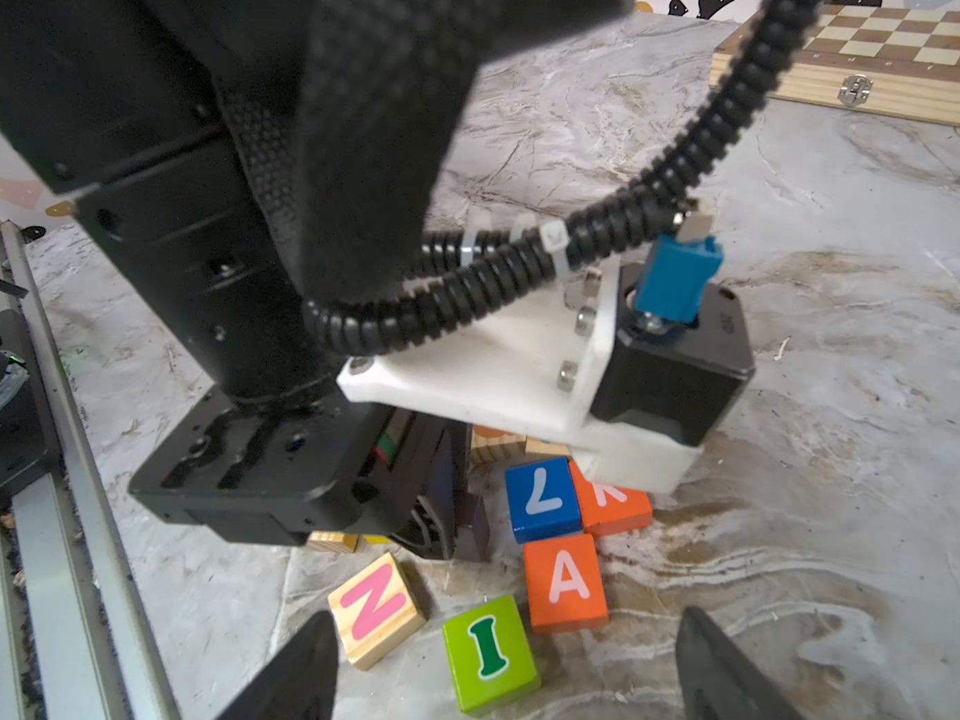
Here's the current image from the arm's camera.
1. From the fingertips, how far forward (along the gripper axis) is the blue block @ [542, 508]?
About 9.1 cm
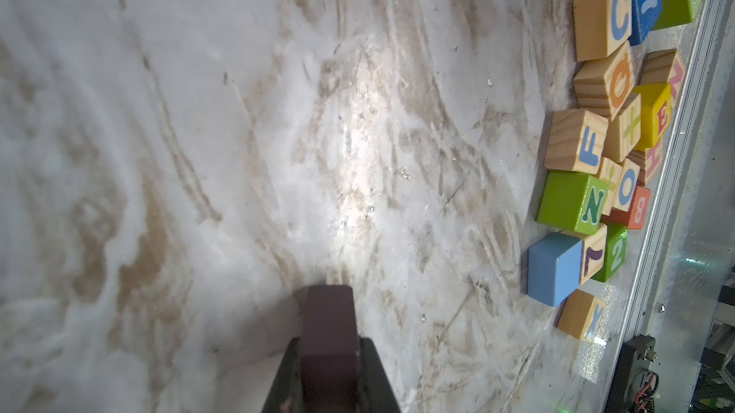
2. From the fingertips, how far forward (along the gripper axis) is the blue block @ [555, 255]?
About 6.4 cm
